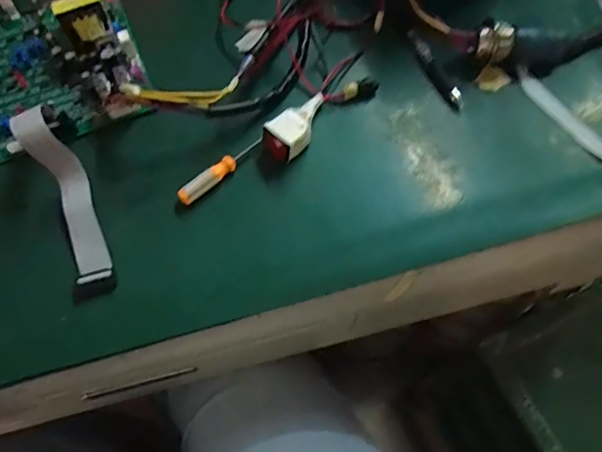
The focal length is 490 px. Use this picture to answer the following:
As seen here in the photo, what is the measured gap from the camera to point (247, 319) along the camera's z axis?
38.9 cm

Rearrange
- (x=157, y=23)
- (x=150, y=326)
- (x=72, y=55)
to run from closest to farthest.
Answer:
(x=150, y=326) → (x=72, y=55) → (x=157, y=23)

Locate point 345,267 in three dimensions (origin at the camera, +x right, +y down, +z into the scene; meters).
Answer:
(0.037, 0.035, 0.410)

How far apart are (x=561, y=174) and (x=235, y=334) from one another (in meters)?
0.31

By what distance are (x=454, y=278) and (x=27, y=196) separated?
375mm

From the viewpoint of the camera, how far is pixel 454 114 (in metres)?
0.46

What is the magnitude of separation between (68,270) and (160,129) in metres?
0.15

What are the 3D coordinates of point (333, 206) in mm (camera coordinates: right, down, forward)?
(28, -17, 431)

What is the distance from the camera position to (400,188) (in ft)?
1.43

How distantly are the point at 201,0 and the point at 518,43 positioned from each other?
384 millimetres

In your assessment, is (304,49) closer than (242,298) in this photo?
No

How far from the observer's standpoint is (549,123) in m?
0.45

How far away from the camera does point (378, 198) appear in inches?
17.10

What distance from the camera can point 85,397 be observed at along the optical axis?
433mm

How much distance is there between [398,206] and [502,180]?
9.4 cm

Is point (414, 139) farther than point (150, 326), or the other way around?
point (414, 139)

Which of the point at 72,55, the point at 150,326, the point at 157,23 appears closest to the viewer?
the point at 150,326

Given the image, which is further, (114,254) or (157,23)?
(157,23)

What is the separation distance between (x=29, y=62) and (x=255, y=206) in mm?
272

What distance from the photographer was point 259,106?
454 mm

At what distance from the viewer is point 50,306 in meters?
0.39

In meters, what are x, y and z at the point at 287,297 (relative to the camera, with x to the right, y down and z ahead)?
(-0.011, 0.058, 0.397)

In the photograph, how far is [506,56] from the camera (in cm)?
45.3
